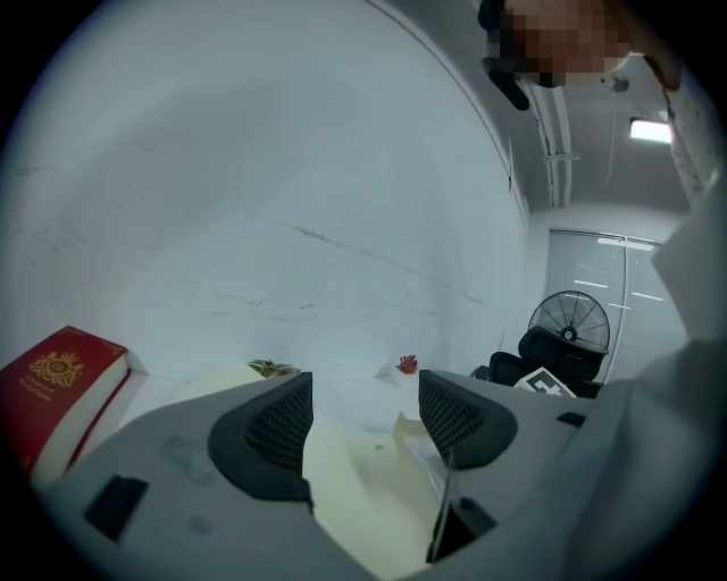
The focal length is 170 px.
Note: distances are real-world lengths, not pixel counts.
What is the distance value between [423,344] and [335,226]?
462 millimetres

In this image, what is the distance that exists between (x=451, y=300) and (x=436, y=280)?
0.142 metres

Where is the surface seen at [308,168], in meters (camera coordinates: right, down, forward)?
(-0.103, -0.220, 0.263)

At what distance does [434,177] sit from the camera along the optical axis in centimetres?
45.6

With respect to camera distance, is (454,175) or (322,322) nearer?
(322,322)

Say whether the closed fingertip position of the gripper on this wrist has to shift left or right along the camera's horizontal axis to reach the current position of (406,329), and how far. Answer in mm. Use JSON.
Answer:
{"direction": "right", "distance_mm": 110}

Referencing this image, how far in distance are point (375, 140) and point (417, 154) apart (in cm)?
15.2

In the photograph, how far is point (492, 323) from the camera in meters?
1.047

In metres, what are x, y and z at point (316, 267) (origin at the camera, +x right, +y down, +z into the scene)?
(-0.090, -0.041, 0.307)

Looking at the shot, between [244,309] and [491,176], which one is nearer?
[244,309]

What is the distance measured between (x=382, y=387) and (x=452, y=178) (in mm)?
710

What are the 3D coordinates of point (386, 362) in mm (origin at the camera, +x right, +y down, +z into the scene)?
(60, 206, 459)

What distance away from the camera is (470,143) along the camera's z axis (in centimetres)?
57.6

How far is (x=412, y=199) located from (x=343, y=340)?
0.398 meters

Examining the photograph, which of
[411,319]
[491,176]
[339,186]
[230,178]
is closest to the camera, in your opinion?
[230,178]

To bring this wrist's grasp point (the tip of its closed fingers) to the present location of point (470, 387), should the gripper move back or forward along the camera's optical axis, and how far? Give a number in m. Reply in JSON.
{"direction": "back", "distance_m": 0.050}

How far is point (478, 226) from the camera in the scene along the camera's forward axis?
0.679 meters

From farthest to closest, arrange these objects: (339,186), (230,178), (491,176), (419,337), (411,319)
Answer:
(491,176), (419,337), (411,319), (339,186), (230,178)

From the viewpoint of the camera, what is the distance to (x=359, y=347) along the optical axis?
0.395 metres

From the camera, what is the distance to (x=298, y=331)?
30.6cm

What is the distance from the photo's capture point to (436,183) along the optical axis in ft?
1.524

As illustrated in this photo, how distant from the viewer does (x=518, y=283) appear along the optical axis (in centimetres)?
152.0

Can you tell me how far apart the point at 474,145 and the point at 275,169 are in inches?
36.01

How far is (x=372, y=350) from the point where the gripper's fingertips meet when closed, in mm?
325

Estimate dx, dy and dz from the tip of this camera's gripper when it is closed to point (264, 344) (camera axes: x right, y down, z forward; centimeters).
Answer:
(-18.8, 4.4, 16.1)

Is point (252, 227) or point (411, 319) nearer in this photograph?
point (252, 227)

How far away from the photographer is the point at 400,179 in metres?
0.383
